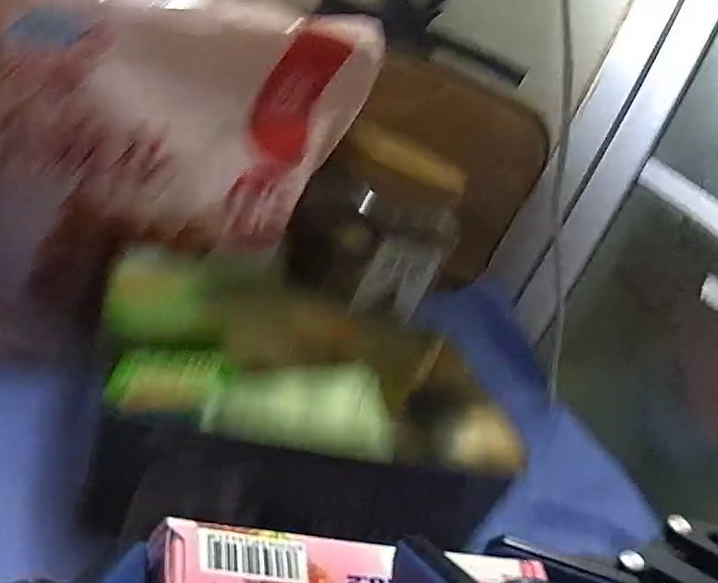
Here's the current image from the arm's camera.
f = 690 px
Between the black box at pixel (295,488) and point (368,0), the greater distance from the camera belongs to point (368,0).
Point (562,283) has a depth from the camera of 67.3 cm.
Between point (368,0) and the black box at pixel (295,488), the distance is 33.9 cm.
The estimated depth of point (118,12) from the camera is 30.6 cm.
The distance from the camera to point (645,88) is 61.4 cm.
